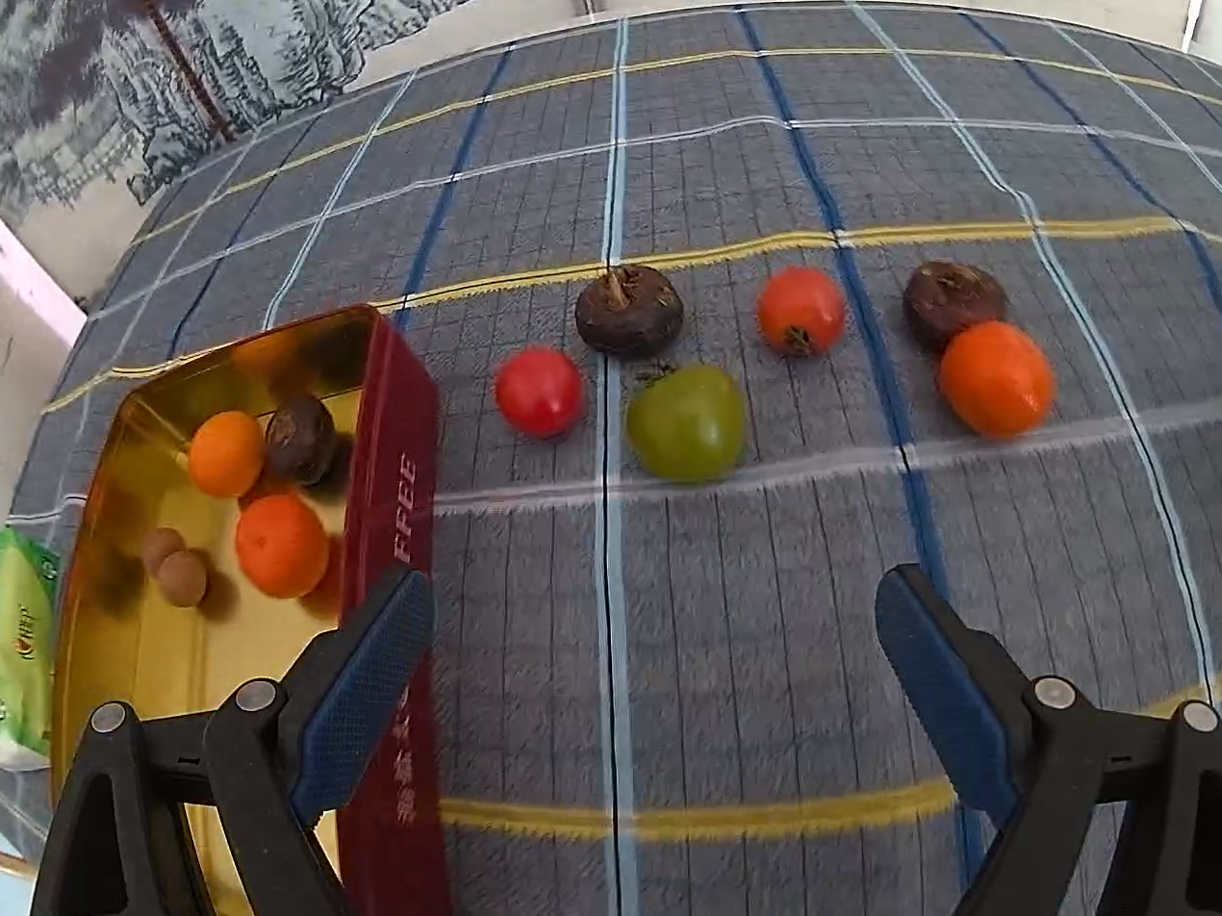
If this photo were mirrored left to right, would the orange @ (997, 375) end up on the left half?
yes
Suppose the dark fruit @ (628, 315) stays put and the orange @ (997, 375) gets nudged toward it. Seen from the camera, does the orange @ (997, 375) slide right or left?
left
